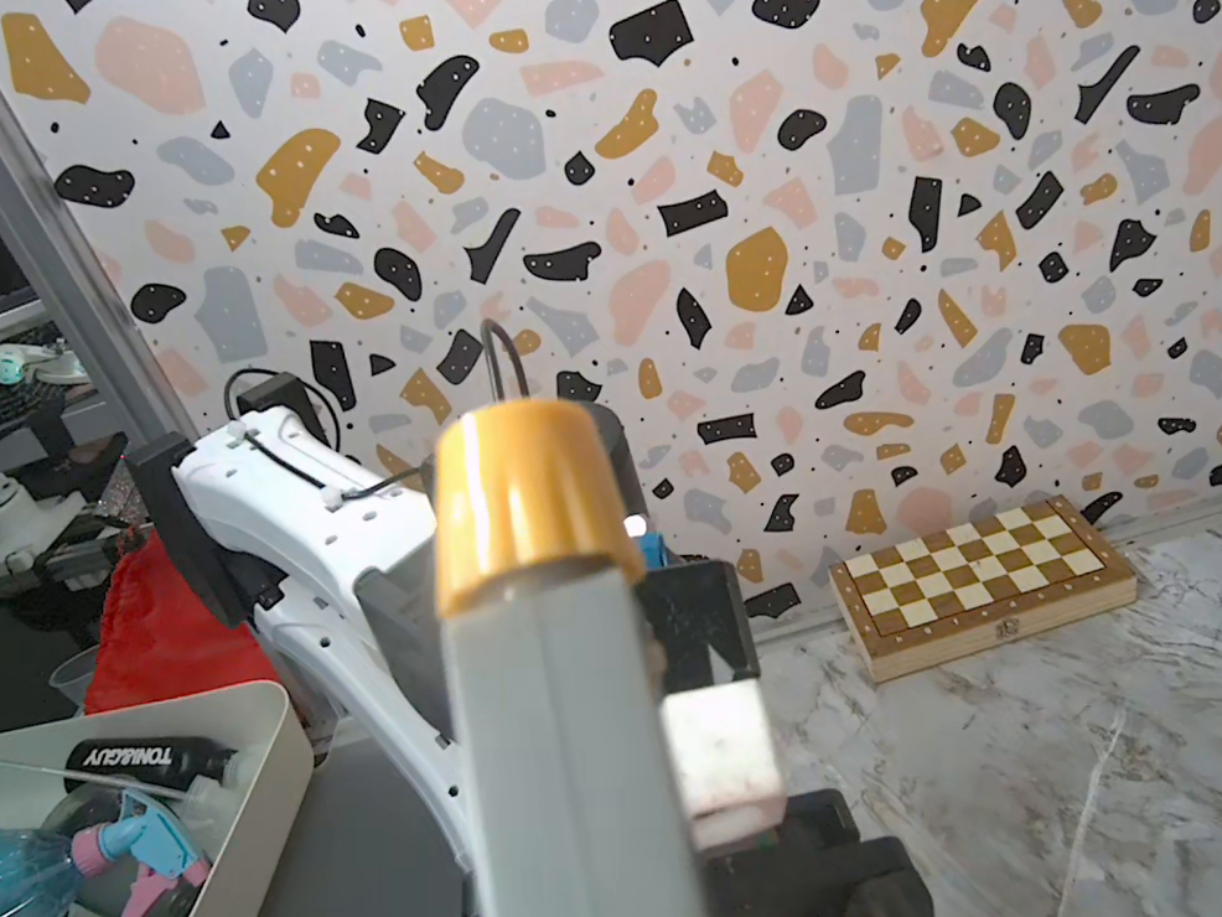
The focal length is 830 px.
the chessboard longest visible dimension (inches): 9.5
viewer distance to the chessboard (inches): 29.1
